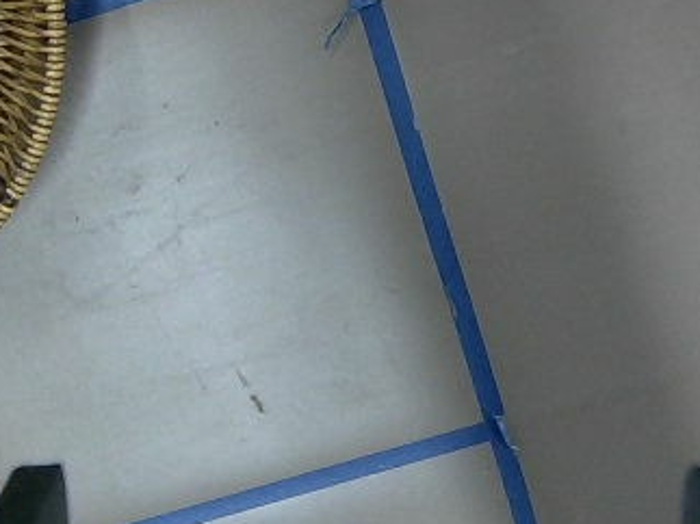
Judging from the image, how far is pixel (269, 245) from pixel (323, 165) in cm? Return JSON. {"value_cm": 4.3}
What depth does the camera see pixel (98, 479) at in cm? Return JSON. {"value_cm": 46.6}
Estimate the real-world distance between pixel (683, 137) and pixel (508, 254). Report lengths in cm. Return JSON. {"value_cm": 8.8}
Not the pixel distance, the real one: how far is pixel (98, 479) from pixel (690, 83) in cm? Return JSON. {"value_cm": 31.4}
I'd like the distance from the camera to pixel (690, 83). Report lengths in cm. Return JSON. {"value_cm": 42.6}
